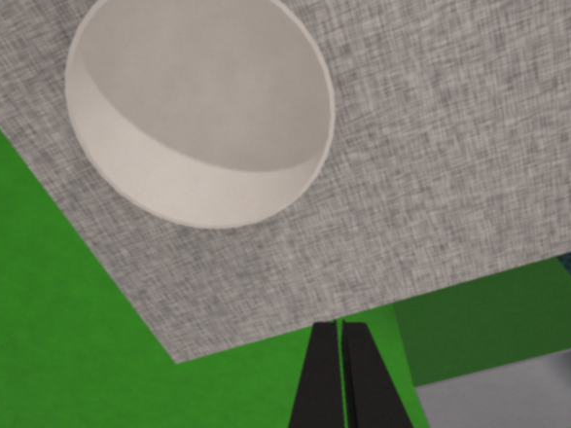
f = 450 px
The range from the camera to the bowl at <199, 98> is 33 centimeters.
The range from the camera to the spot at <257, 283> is 42 centimeters.
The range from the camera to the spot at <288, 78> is 31 centimeters.
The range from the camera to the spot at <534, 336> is 107 centimeters.
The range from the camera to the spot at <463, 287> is 128 centimeters.
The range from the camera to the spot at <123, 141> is 32 centimeters.
